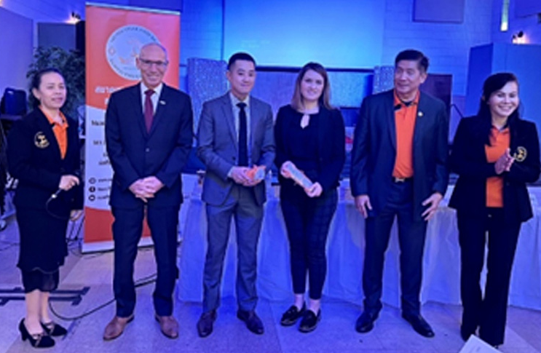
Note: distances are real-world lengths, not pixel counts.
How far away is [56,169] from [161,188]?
0.52 metres

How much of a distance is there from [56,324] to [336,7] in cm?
770

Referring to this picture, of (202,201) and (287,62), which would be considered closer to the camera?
(202,201)

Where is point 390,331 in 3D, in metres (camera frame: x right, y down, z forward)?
(0.70, 0.91, 2.97)

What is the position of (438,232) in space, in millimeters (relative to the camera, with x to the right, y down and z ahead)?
(1103, 368, 3326)

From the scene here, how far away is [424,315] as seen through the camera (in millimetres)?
3240

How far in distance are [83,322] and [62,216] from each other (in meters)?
0.75

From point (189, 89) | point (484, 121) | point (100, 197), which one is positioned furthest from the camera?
point (189, 89)

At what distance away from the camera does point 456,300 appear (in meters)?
3.39

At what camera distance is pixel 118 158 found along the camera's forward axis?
2649 millimetres

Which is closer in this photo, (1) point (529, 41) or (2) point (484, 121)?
(2) point (484, 121)

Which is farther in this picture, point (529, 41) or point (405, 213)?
point (529, 41)

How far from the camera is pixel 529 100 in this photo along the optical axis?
885 cm

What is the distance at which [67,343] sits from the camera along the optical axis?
8.82ft

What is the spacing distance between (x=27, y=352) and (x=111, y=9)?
268 cm

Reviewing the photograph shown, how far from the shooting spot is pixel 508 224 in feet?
8.52

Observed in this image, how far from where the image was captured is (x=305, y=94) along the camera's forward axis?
2.81m

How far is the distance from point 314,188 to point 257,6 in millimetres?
6964

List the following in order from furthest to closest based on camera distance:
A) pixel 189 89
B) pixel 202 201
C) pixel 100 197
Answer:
1. pixel 189 89
2. pixel 100 197
3. pixel 202 201

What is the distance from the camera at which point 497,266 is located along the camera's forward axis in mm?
2671

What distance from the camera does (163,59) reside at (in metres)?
2.72

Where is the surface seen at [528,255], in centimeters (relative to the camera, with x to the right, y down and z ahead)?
(170, 52, 333)

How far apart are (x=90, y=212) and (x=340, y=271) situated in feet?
7.40
